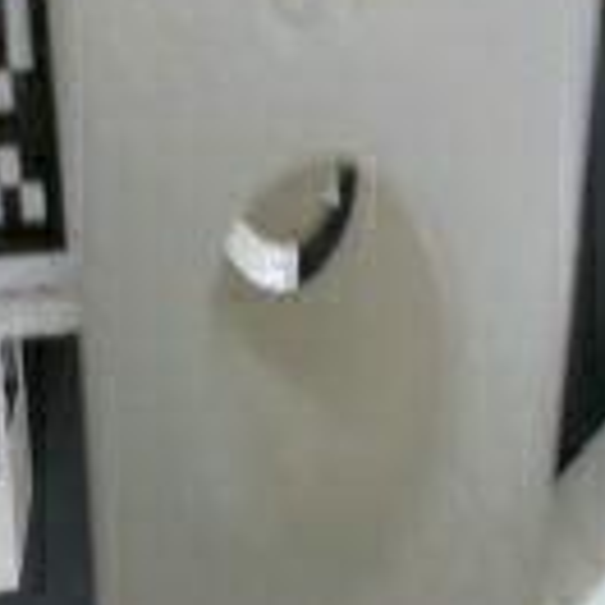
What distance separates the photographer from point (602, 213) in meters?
0.21

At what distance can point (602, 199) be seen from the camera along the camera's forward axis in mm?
206

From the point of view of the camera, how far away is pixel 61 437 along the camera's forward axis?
193 millimetres

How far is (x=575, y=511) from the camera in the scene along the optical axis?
210mm

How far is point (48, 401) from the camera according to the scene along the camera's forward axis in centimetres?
19.1

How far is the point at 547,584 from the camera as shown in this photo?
20.4cm

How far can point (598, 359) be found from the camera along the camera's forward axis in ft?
0.70

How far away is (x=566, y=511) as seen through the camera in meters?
0.21

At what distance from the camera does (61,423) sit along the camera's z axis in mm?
192
